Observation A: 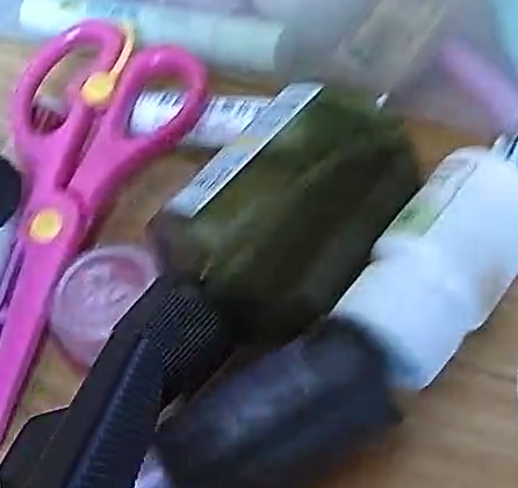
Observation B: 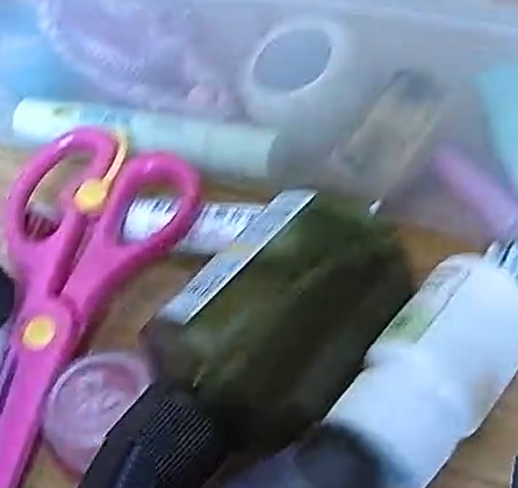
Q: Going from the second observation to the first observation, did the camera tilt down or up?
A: Down.
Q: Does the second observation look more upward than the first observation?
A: Yes.
